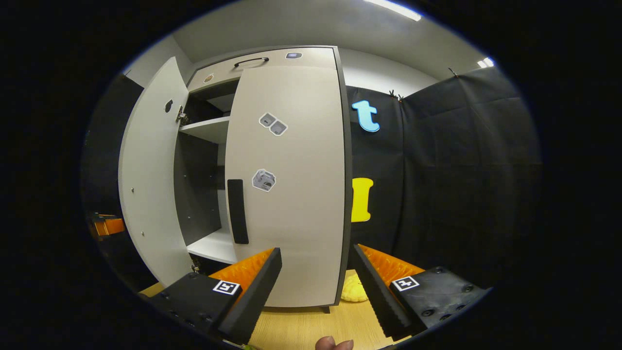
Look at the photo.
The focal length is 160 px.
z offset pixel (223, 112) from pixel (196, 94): 26 centimetres
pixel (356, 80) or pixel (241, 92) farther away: pixel (356, 80)
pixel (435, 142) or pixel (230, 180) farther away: pixel (435, 142)
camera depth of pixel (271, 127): 32 centimetres
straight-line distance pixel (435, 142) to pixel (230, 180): 114 centimetres
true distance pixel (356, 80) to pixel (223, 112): 117 centimetres
